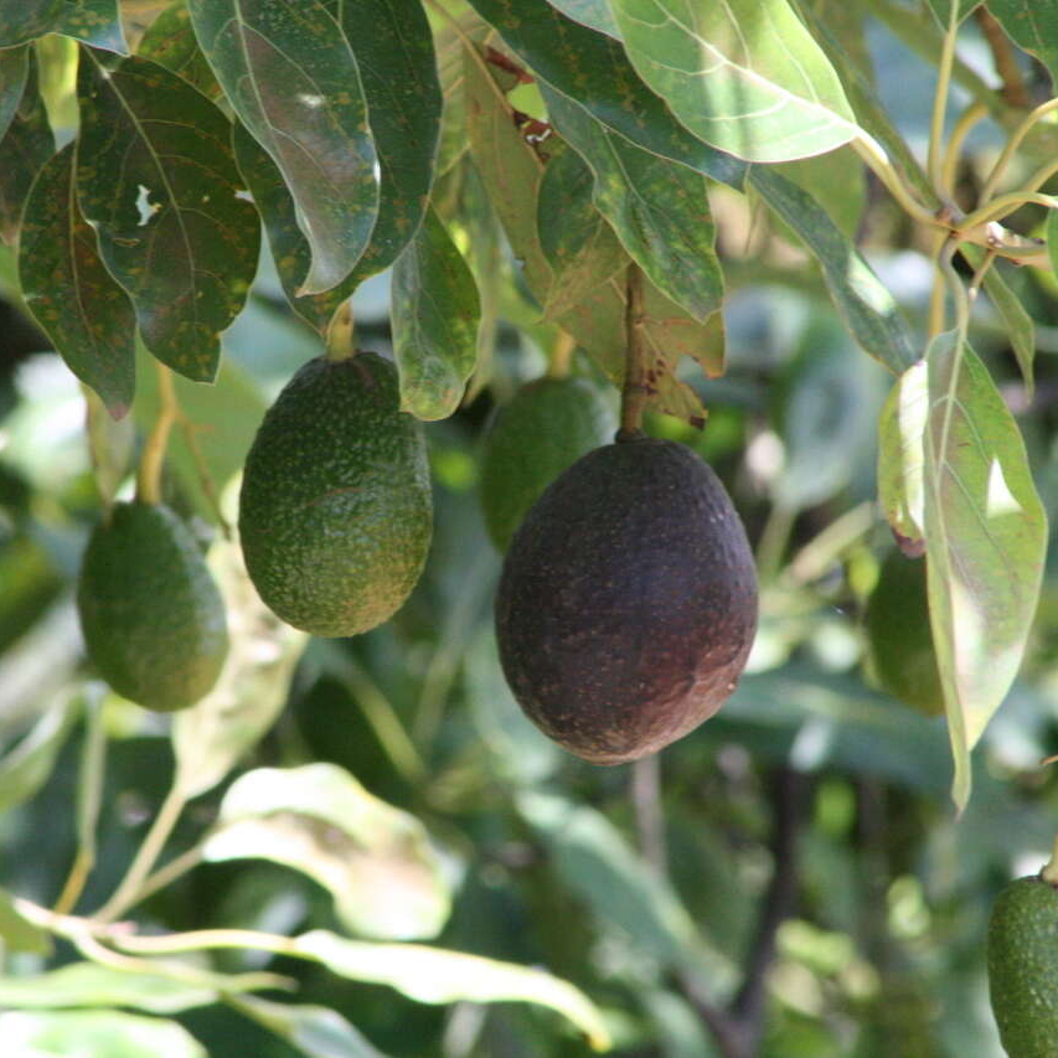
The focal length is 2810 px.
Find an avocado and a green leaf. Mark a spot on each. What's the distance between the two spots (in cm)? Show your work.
Avocado: at (625, 603), depth ≈ 81.6 cm
Green leaf: at (975, 545), depth ≈ 74.7 cm
Offset in the image plane ≈ 8.9 cm
Depth offset = 81.6 − 74.7 = 6.9 cm
Straight-line distance = √(offset in the image plane² + depth offset²) = √(8.9² + 6.9²) = 11.3 cm
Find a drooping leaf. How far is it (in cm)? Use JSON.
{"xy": [165, 205], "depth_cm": 82.0}
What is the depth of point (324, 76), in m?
0.757
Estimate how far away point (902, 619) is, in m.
0.960
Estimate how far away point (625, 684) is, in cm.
81.2
